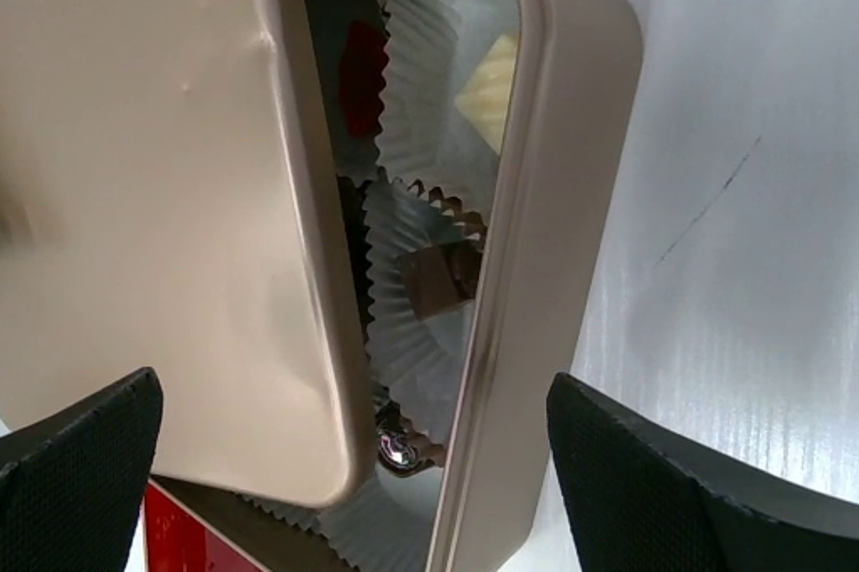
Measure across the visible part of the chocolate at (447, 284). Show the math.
Actual size ≈ 1.9 cm
Opposite edges: (435, 246), (455, 309)
Size in the image = sqrt((455 - 435)^2 + (309 - 246)^2) = 66 px
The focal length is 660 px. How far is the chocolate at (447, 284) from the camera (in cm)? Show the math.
Depth = focal length * actual size / size in the image = 660 * 1.9 / 66 = 19.0 cm
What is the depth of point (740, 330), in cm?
16.1
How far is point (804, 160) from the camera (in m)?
0.14
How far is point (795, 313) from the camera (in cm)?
15.2
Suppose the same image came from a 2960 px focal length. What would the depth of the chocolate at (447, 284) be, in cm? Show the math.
Depth = focal length * actual size / size in the image = 2960 * 1.9 / 66 = 85.2 cm
